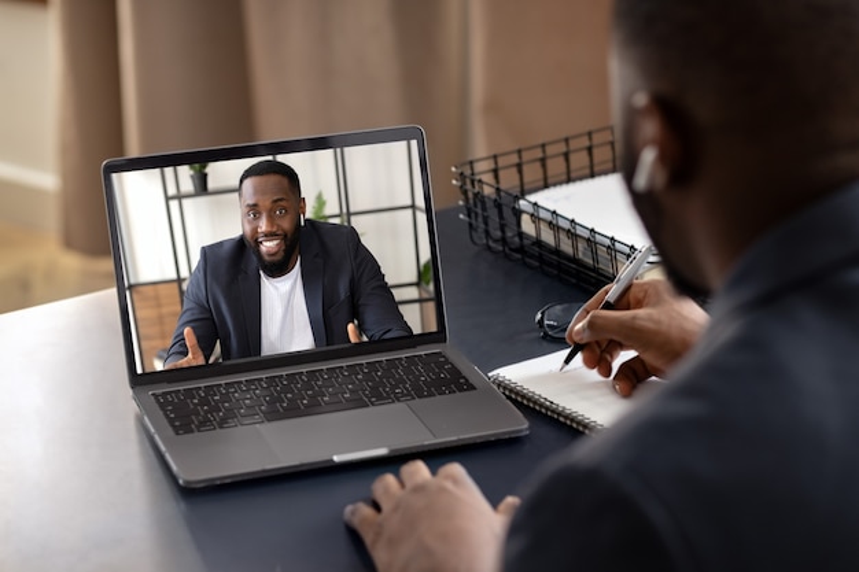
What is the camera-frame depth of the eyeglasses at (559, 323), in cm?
178.9
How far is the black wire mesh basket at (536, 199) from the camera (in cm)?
194.6
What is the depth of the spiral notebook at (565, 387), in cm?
164.0
